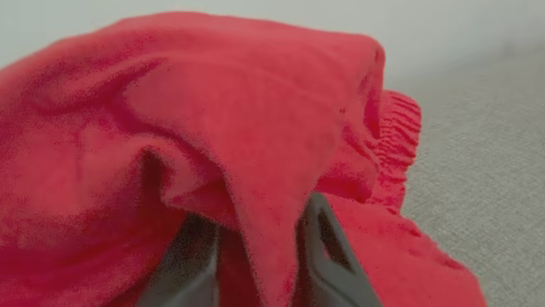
checking depth order, the spot at pixel (405, 35) or the spot at pixel (126, 8) nearer the camera?
(A) the spot at pixel (126, 8)
(B) the spot at pixel (405, 35)
(A)

What's the camera depth reading for the spot at pixel (469, 21)?
(A) 100.4 centimetres
(B) 53.4 centimetres
(B)

Checking: how far is the spot at pixel (444, 46) from my camera right now?
(A) 18.2 centimetres
(B) 37.2 centimetres
(C) 26.0 centimetres
(D) 53.2 centimetres
(D)

Is the spot at pixel (431, 61) more distant from the camera than 20 centimetres?
(A) No
(B) Yes
(B)

Could you estimate how far the spot at pixel (225, 1) is from the camera?
(A) 67.0 centimetres
(B) 128.7 centimetres
(C) 18.2 centimetres
(D) 34.9 centimetres
(D)

